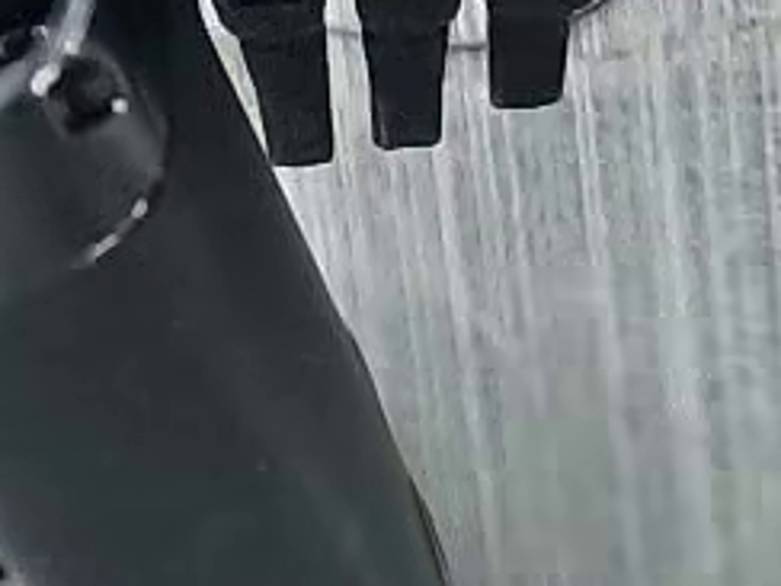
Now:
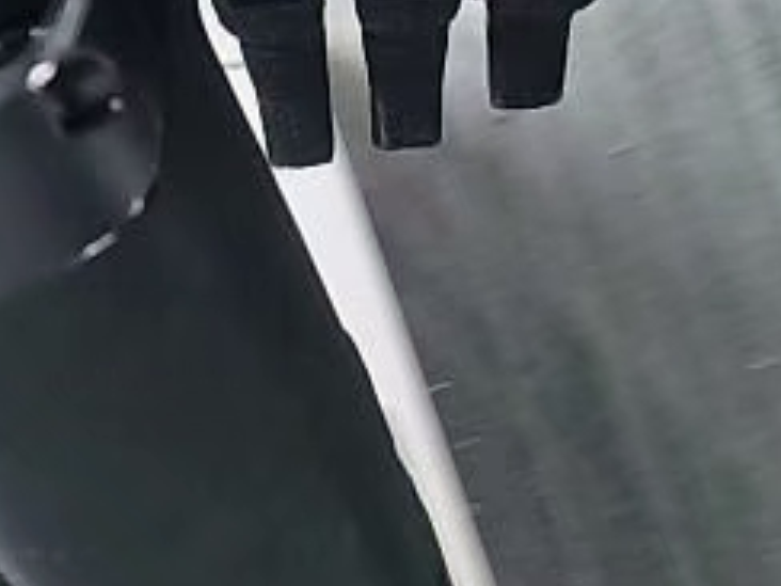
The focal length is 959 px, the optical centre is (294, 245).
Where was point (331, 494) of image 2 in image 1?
on the gripper
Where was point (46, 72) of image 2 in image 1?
on the gripper
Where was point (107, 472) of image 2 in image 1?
on the gripper
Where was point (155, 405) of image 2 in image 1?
on the gripper
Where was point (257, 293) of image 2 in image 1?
on the gripper
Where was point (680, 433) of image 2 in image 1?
out of view
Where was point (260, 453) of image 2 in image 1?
on the gripper
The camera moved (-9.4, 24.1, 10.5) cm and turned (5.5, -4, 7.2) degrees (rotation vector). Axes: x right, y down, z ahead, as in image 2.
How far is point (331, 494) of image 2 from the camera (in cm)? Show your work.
Match in image 1: it moves with the camera, so can't triangulate
Depth ≈ 7.7 cm
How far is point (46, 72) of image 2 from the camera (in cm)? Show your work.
Match in image 1: it moves with the camera, so can't triangulate
Depth ≈ 5.7 cm
